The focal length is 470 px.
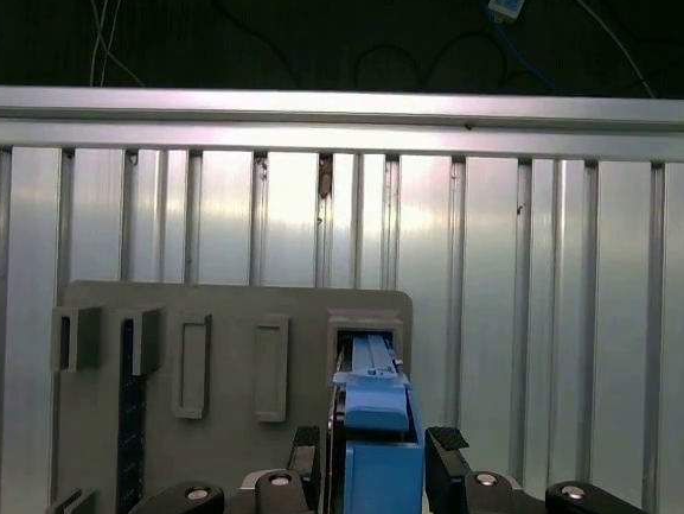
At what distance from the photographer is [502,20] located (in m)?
1.11

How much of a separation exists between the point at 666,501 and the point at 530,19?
1125 millimetres

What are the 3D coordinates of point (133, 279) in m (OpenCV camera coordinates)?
(-0.128, 0.014, 0.288)

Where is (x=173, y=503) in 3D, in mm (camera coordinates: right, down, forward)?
(-39, 57, 108)

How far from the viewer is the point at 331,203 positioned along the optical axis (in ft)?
0.95

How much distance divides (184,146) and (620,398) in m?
0.31

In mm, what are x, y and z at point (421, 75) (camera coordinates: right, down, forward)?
(189, -431, 1120)

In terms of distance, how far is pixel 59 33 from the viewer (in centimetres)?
116.0

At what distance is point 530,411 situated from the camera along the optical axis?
0.919ft

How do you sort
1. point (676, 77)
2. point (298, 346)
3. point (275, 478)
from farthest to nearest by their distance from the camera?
point (676, 77), point (298, 346), point (275, 478)

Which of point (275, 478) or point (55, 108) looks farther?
point (55, 108)

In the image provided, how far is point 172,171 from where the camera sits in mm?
288

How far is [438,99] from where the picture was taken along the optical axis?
0.28 metres

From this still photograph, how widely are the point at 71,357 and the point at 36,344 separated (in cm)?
5.1

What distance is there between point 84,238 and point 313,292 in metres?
0.15

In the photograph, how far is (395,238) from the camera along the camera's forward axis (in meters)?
0.29

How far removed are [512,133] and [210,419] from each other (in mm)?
248

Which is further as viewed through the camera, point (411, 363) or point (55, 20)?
point (55, 20)

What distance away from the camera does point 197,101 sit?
0.29 meters

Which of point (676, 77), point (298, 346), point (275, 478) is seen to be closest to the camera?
point (275, 478)

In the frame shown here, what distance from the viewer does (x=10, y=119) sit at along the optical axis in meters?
0.29

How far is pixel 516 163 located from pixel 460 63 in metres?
0.94

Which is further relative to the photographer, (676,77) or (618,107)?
(676,77)
